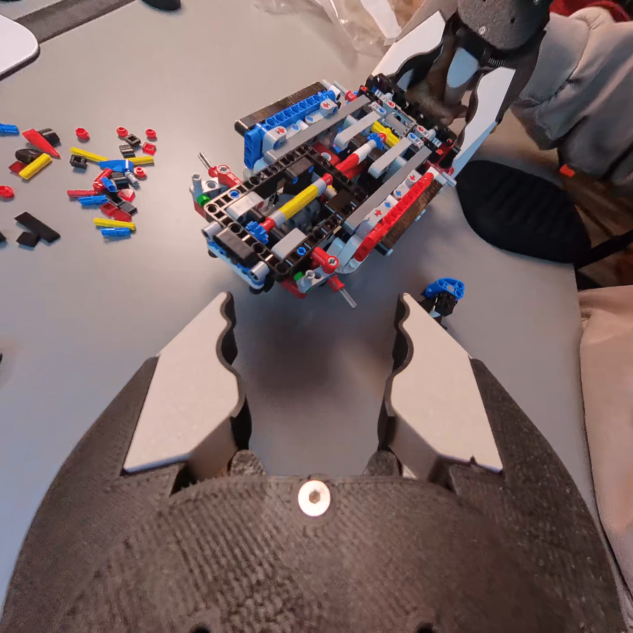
**Question:** In this picture, how far from the camera is the black chair seat at (513, 212)? [cm]
**Answer:** ~30.3 cm.

**Question:** In this picture, how far from the camera is the part-built lego chassis at (325, 192)? [cm]
**Answer:** ~16.9 cm.

**Question:** In this picture, how far from the camera is the surface at (482, 394)? [cm]
**Answer:** ~7.6 cm.

**Question:** In this picture, how far from the camera is the grey table at (137, 325)? [cm]
**Answer:** ~16.5 cm.

**Question:** In this picture, how far from the camera is the surface at (184, 262)? [cm]
**Answer:** ~18.9 cm.

**Question:** In this picture, how far from the camera is the surface at (225, 352)? [cm]
**Answer:** ~9.6 cm.

